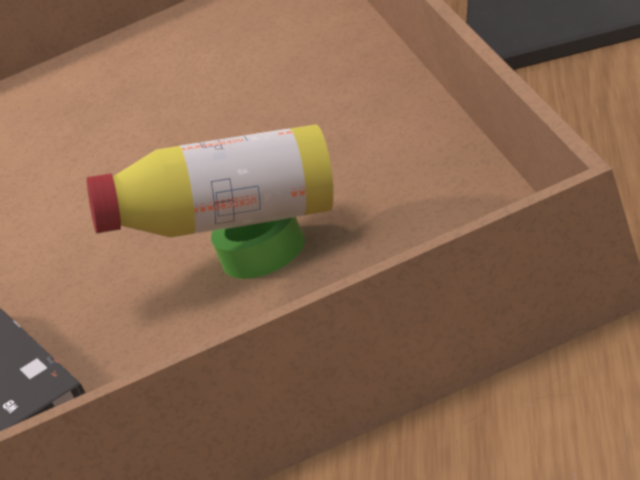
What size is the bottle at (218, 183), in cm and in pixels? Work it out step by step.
Actual size: about 12.6 cm
Edge pixels: (90, 205), (330, 165)
Apparent size = sqrt((330 - 90)^2 + (205 - 165)^2) = 243 px
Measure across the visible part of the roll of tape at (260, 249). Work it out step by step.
Actual size: about 4.8 cm
Edge pixels: (218, 256), (304, 242)
Apparent size = sqrt((304 - 218)^2 + (256 - 242)^2) = 87 px
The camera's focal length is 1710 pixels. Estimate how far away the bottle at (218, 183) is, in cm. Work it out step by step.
Depth = focal length * actual size / apparent size = 1710 * 12.6 / 243 = 88.7 cm
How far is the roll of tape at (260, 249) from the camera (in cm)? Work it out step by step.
Depth = focal length * actual size / apparent size = 1710 * 4.8 / 87 = 94.3 cm
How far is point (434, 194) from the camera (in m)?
0.93
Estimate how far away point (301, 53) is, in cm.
113.8
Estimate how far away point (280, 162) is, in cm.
88.7
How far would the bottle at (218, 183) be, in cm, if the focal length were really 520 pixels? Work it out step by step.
Depth = focal length * actual size / apparent size = 520 * 12.6 / 243 = 27.0 cm
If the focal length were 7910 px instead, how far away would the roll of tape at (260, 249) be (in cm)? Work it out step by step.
Depth = focal length * actual size / apparent size = 7910 * 4.8 / 87 = 436.4 cm
